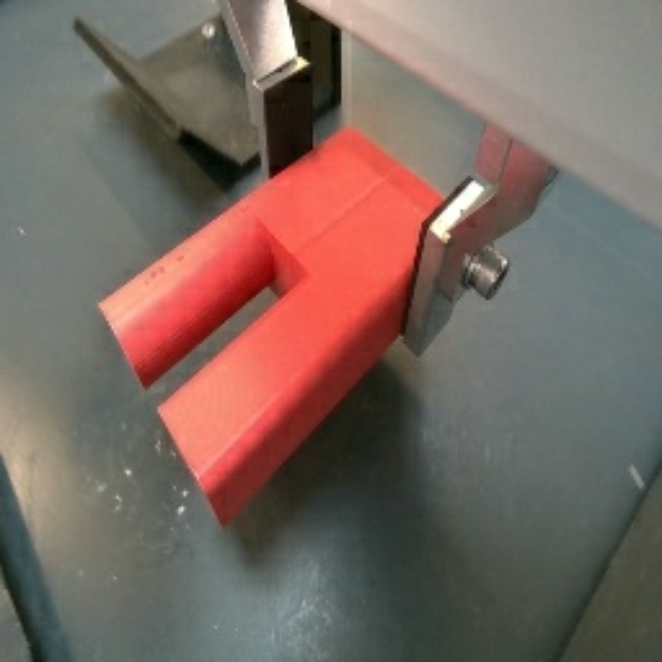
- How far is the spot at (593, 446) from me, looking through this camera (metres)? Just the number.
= 0.149
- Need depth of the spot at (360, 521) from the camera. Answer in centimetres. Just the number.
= 14.2
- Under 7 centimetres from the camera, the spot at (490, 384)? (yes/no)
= No
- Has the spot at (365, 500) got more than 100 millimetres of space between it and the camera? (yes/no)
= Yes
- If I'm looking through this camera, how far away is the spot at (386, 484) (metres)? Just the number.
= 0.147
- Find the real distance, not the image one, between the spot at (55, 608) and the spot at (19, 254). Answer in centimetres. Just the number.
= 14.1
